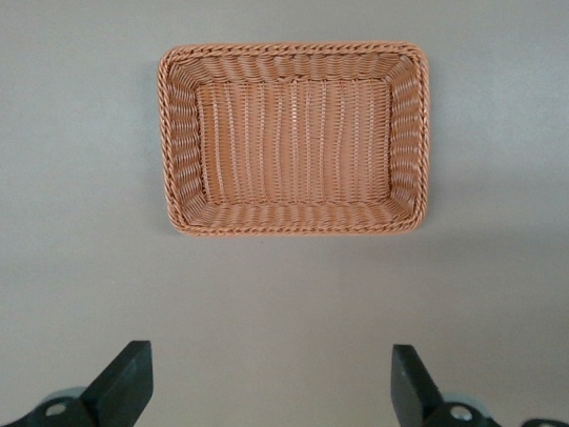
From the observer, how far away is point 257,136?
0.59m

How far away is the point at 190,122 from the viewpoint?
573mm

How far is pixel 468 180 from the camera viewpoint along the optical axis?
590mm

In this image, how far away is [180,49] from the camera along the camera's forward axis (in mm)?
518

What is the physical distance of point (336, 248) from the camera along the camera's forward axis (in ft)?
2.02

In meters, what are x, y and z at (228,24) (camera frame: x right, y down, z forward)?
(-0.078, -0.264, 0.571)

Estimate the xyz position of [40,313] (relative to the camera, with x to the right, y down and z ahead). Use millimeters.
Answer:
(-383, 158, 650)

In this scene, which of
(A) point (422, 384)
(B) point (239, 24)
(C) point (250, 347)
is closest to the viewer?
(A) point (422, 384)

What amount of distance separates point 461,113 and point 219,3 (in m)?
0.38

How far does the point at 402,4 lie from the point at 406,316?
0.46 meters

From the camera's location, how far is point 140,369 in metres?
0.14

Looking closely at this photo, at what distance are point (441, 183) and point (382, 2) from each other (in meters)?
0.27

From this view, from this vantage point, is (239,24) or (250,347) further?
(250,347)

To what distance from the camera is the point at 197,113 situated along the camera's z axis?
584 millimetres

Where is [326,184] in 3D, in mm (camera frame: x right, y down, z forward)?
(62, -42, 595)

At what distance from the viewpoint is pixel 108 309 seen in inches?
25.38

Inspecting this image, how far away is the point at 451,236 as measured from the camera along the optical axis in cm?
60.4

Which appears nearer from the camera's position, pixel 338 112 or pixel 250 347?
pixel 338 112

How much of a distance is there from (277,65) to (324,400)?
0.52 meters

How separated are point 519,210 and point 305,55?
0.39 m

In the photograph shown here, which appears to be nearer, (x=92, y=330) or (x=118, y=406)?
(x=118, y=406)

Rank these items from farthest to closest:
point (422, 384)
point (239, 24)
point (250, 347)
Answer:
point (250, 347), point (239, 24), point (422, 384)

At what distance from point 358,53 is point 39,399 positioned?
0.72 meters
